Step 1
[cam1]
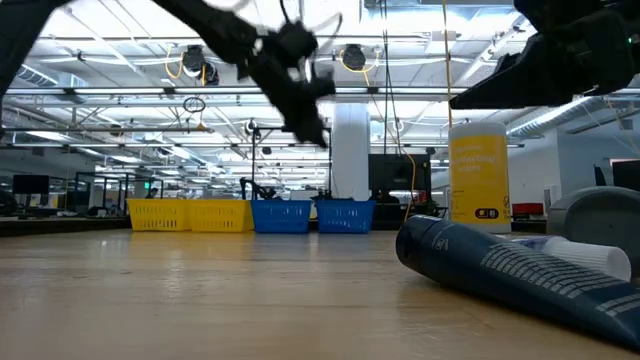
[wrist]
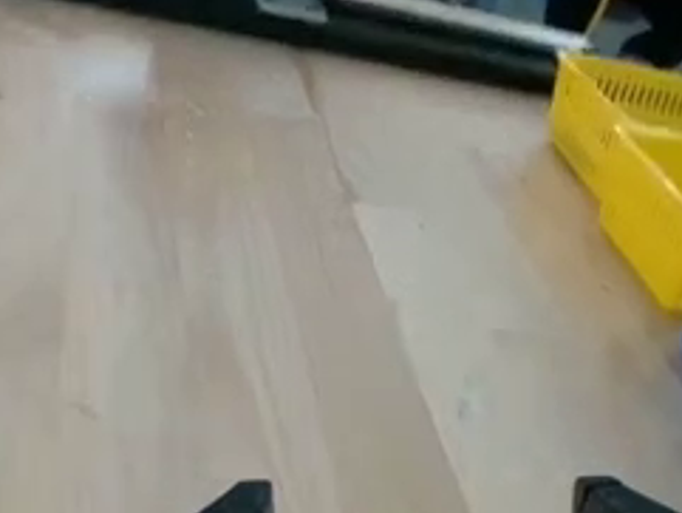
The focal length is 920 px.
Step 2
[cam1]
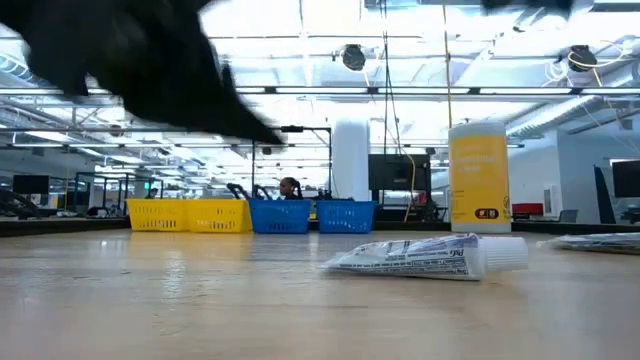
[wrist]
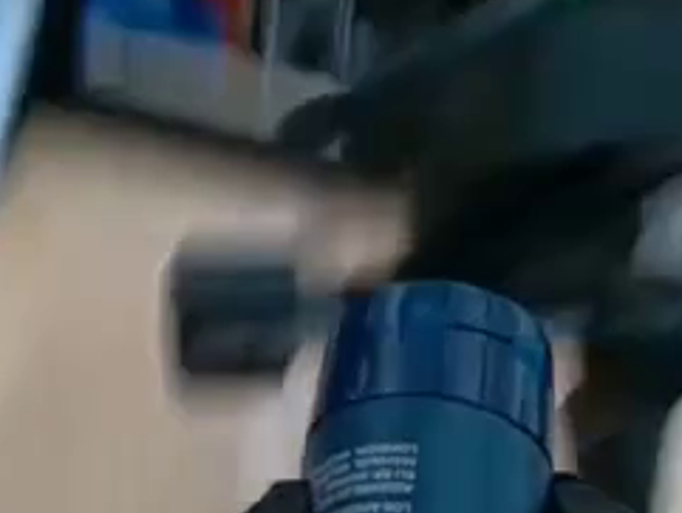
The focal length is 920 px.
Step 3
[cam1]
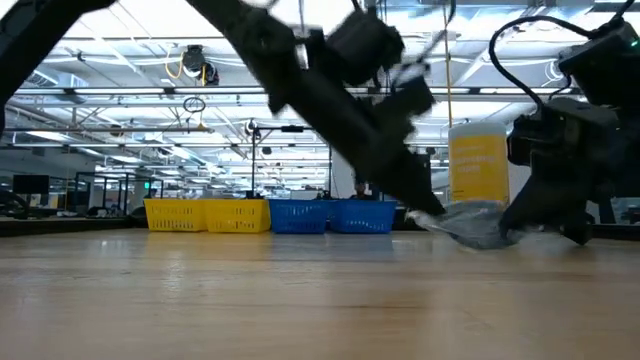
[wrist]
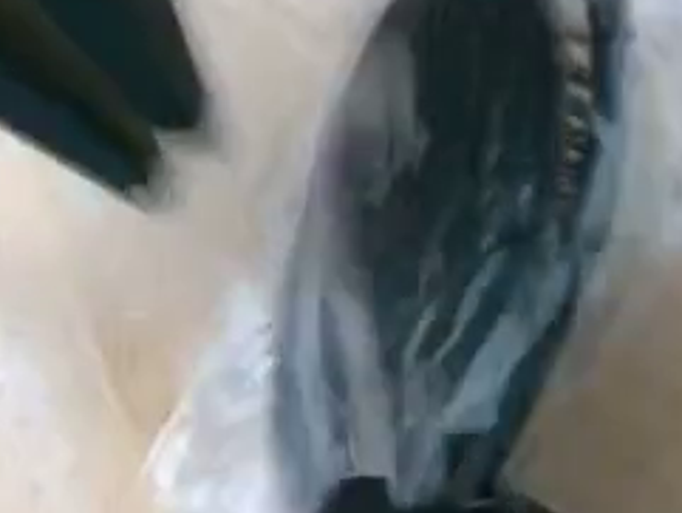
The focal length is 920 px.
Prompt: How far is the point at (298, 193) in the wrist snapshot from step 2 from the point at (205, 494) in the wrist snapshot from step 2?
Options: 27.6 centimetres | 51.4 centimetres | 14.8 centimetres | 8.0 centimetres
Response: 27.6 centimetres

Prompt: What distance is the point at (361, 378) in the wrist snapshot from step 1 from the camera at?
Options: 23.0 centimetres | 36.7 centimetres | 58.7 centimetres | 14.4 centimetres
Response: 36.7 centimetres

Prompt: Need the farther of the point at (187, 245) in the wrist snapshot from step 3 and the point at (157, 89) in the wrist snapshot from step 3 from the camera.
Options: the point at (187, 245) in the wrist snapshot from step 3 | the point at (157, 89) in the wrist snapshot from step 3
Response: the point at (187, 245) in the wrist snapshot from step 3

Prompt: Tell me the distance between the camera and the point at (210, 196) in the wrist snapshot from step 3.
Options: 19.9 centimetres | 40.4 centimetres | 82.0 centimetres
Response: 19.9 centimetres

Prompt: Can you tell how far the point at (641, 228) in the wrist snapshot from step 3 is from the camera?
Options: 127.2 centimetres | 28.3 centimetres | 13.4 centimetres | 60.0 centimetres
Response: 13.4 centimetres

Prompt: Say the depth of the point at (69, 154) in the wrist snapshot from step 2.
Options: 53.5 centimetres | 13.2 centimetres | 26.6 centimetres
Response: 53.5 centimetres

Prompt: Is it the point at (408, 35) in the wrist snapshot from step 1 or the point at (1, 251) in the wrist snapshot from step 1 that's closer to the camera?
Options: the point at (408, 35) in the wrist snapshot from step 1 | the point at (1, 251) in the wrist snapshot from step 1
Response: the point at (1, 251) in the wrist snapshot from step 1

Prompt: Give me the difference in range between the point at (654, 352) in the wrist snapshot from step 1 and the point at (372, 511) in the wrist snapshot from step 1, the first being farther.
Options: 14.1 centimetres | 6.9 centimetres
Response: 14.1 centimetres

